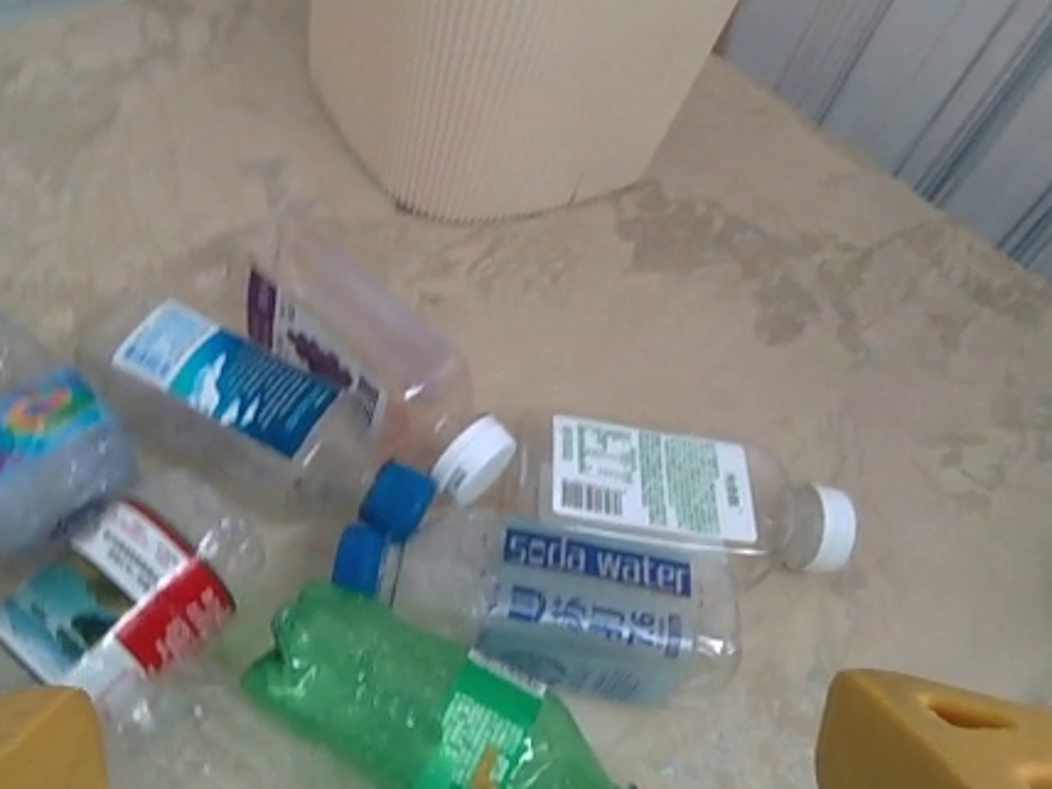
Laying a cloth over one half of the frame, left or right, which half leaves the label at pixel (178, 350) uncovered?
Right.
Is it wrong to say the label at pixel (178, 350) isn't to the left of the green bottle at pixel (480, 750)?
Yes.
